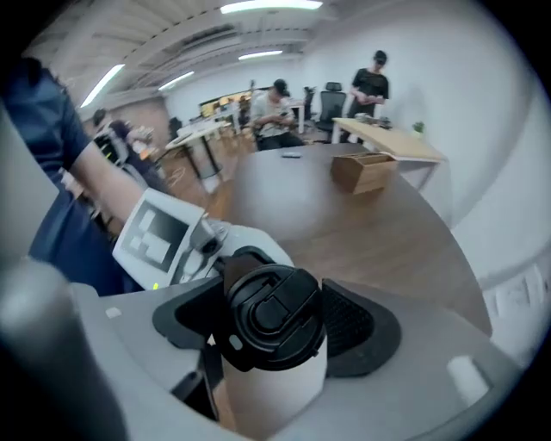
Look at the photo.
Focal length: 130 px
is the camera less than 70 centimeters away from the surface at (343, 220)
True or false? True
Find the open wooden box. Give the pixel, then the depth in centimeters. (365, 170), 33.9 centimeters
